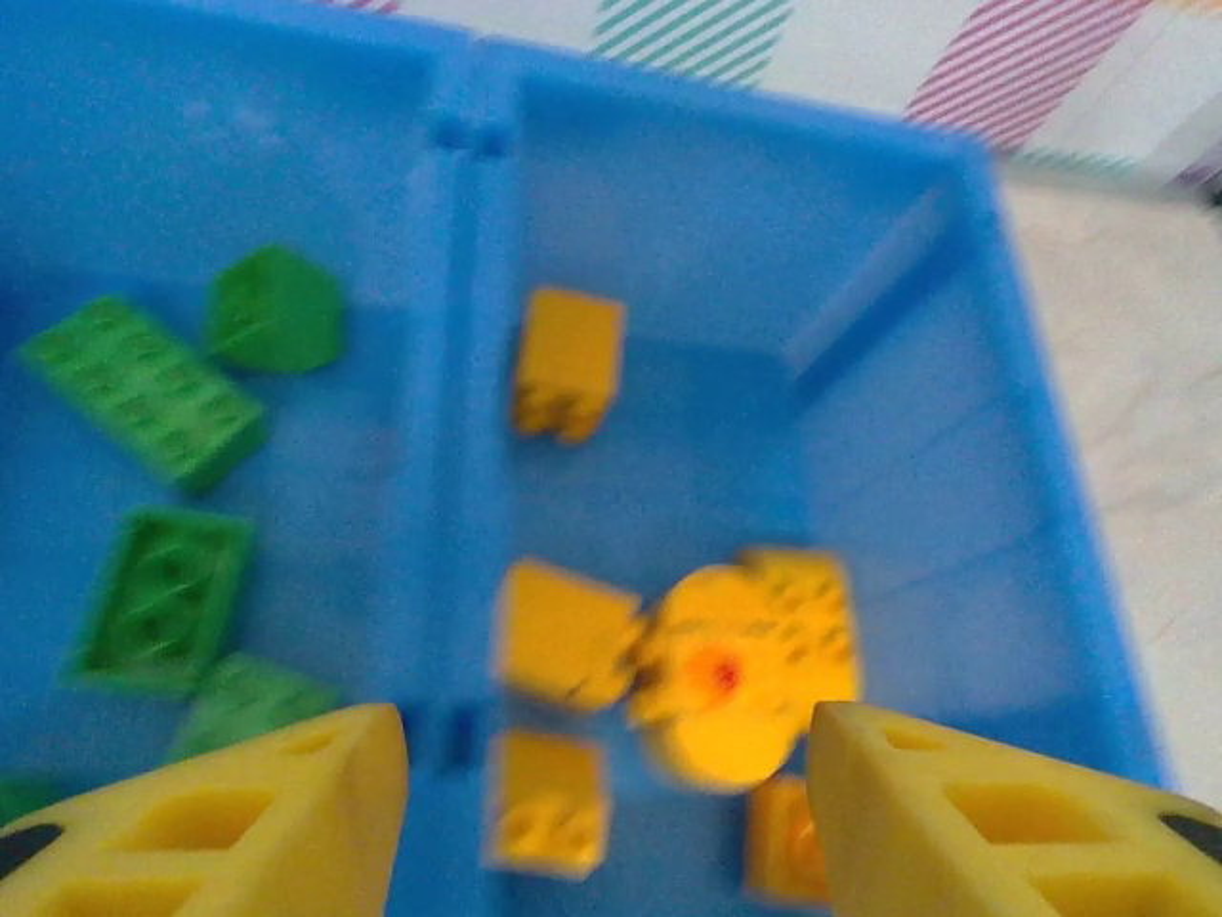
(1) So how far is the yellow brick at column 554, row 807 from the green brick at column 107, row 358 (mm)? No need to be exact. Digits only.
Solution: 188
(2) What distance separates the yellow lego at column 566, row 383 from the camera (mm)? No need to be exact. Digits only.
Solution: 251
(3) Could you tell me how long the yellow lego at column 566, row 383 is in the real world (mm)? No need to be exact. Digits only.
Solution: 51
